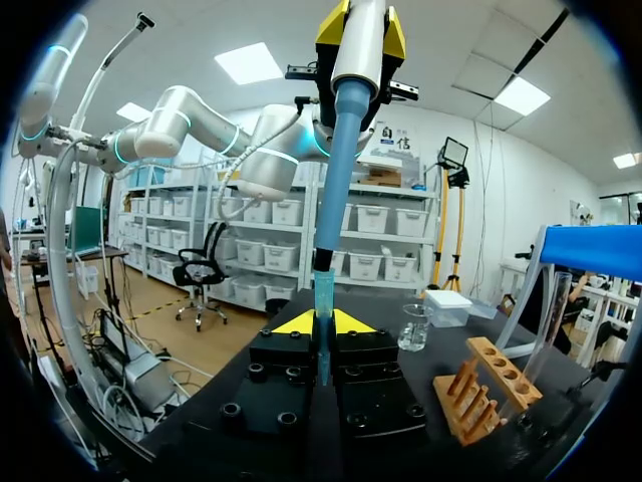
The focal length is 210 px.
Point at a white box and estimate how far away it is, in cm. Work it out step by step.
Pixel: (373, 216)
Endpoints: (358, 218), (385, 218)
Span in the image = 385 - 358 = 27 px
Physical span ≈ 23.9 cm
Distance = focal length × physical span / span in the image = 210 × 23.9 / 27 = 185.9 cm
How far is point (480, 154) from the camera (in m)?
2.068
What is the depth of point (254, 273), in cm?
231.3
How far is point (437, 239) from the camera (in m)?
1.676
